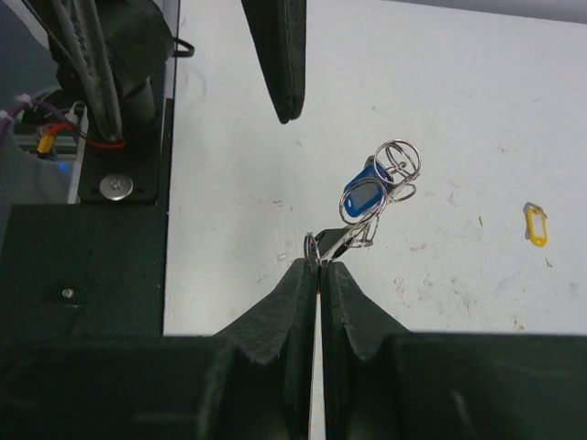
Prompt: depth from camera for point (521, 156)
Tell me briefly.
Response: About 50.6 centimetres.

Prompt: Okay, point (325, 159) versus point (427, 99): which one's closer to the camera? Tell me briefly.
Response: Going with point (325, 159).

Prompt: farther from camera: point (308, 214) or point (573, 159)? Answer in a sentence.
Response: The farther one is point (573, 159).

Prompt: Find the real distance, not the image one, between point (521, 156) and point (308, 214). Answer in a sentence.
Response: I get 31.0 centimetres.

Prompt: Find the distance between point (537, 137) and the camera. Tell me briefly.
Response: Roughly 52.8 centimetres.

